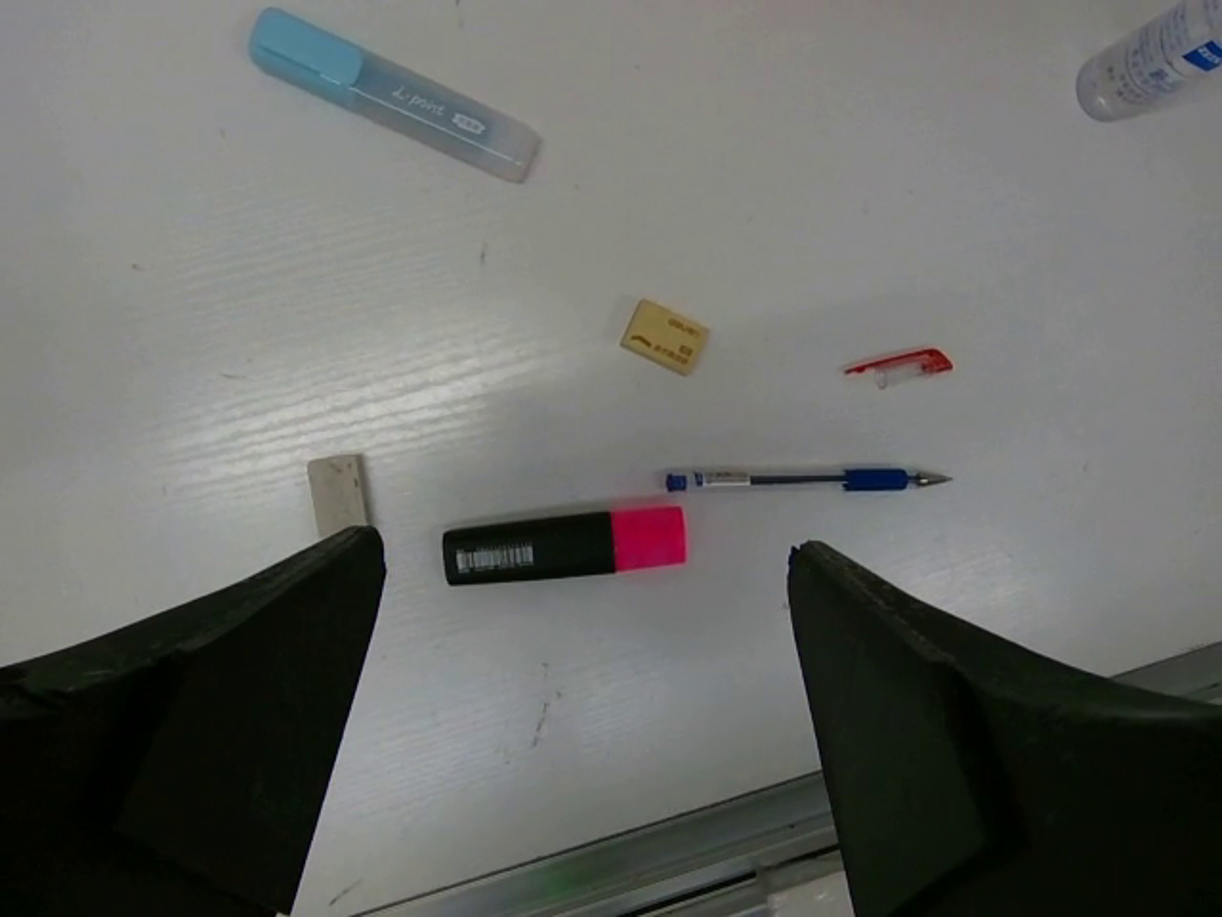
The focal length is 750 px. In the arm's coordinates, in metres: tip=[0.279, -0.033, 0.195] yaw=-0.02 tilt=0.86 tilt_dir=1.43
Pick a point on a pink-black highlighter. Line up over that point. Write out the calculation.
Pink-black highlighter: pixel (621, 539)
Where the gripper would land: (541, 489)
Offset right in the image: about 0.033 m
Offset up in the image: about -0.021 m
Image right, in the arm's axes = (cos(yaw), sin(yaw)) = (cos(-0.02), sin(-0.02)) = (1.000, -0.020)
Image up, in the arm's axes = (-sin(yaw), cos(yaw)) = (0.020, 1.000)
Move = offset right * image right + offset up * image up = 0.033 * (1.000, -0.020) + (-0.021) * (0.020, 1.000) = (0.033, -0.022) m
Target = tip + move = (0.279, -0.033) + (0.033, -0.022) = (0.312, -0.055) m
Length of the move = sqrt(0.033^2 + (-0.022)^2) = 0.040 m
Already lined up (within 0.02 m)? 0.040 >= 0.02, so no
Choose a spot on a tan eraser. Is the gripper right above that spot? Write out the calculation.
Tan eraser: pixel (669, 339)
Where the gripper would land: (541, 489)
Offset right in the image: about 0.054 m
Offset up in the image: about 0.065 m
Image right, in the arm's axes = (cos(yaw), sin(yaw)) = (cos(-0.02), sin(-0.02)) = (1.000, -0.020)
Image up, in the arm's axes = (-sin(yaw), cos(yaw)) = (0.020, 1.000)
Move = offset right * image right + offset up * image up = 0.054 * (1.000, -0.020) + 0.065 * (0.020, 1.000) = (0.055, 0.064) m
Target = tip + move = (0.279, -0.033) + (0.055, 0.064) = (0.334, 0.031) m
Length of the move = sqrt(0.055^2 + 0.064^2) = 0.084 m
Lined up (within 0.02 m)? 0.084 >= 0.02, so no
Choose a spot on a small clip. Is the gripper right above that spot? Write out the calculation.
Small clip: pixel (909, 363)
Where the gripper would land: (541, 489)
Offset right in the image: about 0.172 m
Offset up in the image: about 0.058 m
Image right, in the arm's axes = (cos(yaw), sin(yaw)) = (cos(-0.02), sin(-0.02)) = (1.000, -0.020)
Image up, in the arm's axes = (-sin(yaw), cos(yaw)) = (0.020, 1.000)
Move = offset right * image right + offset up * image up = 0.172 * (1.000, -0.020) + 0.058 * (0.020, 1.000) = (0.173, 0.055) m
Target = tip + move = (0.279, -0.033) + (0.173, 0.055) = (0.452, 0.022) m
Length of the move = sqrt(0.173^2 + 0.055^2) = 0.182 m
Lined up (within 0.02 m)? 0.182 >= 0.02, so no
